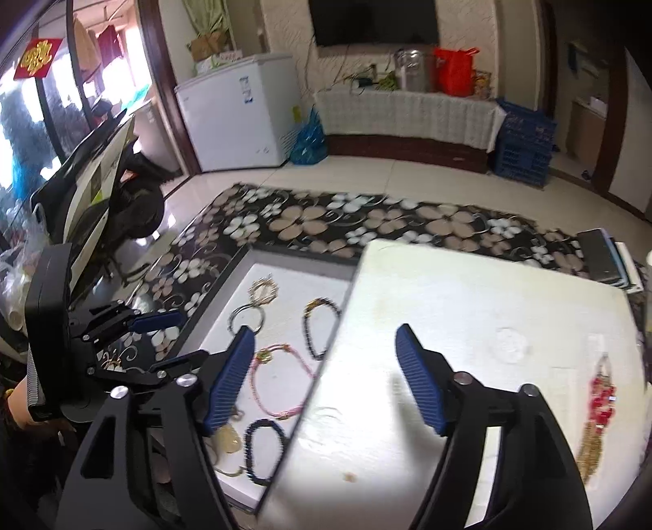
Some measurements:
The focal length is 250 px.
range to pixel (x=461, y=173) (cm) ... 134
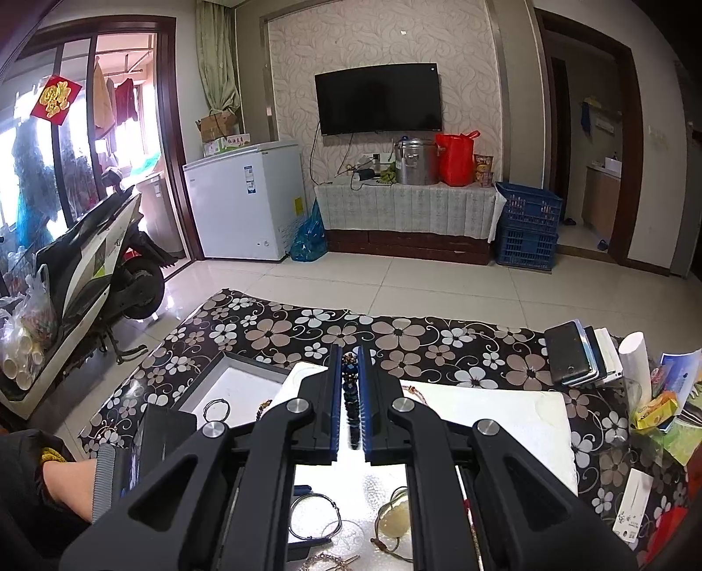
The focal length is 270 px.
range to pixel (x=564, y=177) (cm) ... 207
